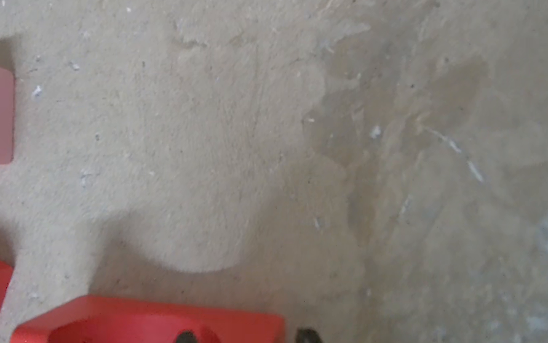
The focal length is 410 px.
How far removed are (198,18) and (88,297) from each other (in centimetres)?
8.4

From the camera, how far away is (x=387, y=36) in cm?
11.4

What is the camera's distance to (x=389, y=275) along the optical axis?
0.114 meters

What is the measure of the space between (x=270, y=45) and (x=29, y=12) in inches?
3.35

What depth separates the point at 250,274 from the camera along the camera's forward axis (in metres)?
0.119

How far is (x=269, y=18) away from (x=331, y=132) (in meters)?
0.036

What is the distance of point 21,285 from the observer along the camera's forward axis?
0.424 feet

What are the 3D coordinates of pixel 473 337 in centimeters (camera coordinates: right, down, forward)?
(4.8, 3.7, 11.1)

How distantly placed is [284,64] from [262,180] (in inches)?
1.24

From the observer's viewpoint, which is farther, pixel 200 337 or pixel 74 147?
pixel 74 147

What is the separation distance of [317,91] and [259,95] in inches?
0.65

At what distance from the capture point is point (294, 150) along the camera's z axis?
11.7cm

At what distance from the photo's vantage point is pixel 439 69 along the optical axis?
0.112 m

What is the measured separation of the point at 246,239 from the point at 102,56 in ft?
0.232

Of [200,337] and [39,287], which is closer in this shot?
[200,337]

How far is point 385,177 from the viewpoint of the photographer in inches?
4.49

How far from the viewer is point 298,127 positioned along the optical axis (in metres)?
0.117

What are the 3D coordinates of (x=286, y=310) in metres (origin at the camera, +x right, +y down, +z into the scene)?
(0.003, 0.034, 0.117)

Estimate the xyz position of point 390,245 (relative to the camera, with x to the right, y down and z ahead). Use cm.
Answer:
(3.0, 1.7, 11.4)

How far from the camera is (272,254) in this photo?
118 millimetres
